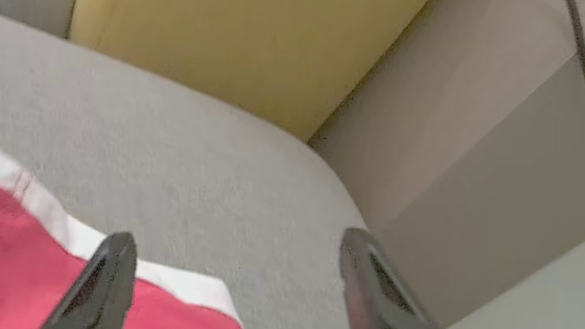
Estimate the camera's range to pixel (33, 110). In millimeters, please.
Around 337 millimetres.
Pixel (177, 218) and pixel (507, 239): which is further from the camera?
Pixel (507, 239).
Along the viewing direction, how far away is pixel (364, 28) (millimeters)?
Around 531 millimetres.
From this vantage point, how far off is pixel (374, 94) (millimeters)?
Around 616 millimetres.
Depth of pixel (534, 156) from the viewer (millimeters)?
Around 491 millimetres.
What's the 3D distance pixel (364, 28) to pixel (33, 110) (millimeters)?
Around 327 millimetres.
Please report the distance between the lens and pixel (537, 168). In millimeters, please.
Around 499 millimetres.
